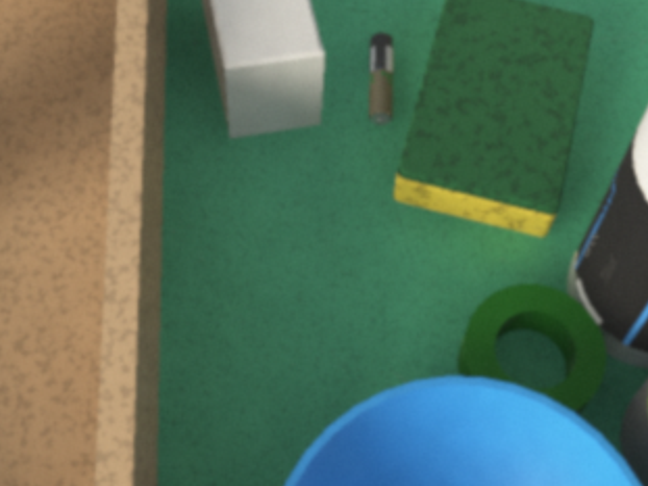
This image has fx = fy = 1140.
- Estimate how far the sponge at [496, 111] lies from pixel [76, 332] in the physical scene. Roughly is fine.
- approximately 19 cm
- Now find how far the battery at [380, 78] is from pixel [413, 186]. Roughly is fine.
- approximately 6 cm
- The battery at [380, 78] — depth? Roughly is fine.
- approximately 50 cm
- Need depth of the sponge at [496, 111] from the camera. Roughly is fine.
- approximately 48 cm
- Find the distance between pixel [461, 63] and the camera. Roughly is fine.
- approximately 49 cm
